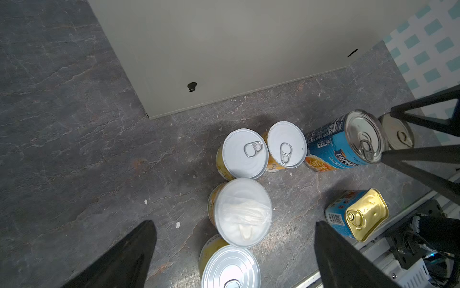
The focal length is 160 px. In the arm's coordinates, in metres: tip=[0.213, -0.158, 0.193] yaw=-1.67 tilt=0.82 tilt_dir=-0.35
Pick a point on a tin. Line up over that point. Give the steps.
Tin: at (355, 215)
Spot straight below the gripper: (202, 208)
Offset right in the image ≈ 0.262 m
Offset up in the image ≈ -0.013 m
Image right, in the arm's axes = (cos(yaw), sin(yaw)) = (cos(-1.67), sin(-1.67)) = (-0.099, -0.995)
Image up, in the arm's axes = (-sin(yaw), cos(yaw)) = (0.995, -0.099)
Move = offset right * image right + offset up * image up = 0.262 * (-0.099, -0.995) + (-0.013) * (0.995, -0.099) = (-0.039, -0.259) m
Goal = tip + move = (0.213, -0.158) + (-0.039, -0.259) = (0.174, -0.417) m
Length of the move = sqrt((-0.039)^2 + (-0.259)^2) = 0.262 m
Lined up already (within 0.02 m)? 0.262 >= 0.02, so no
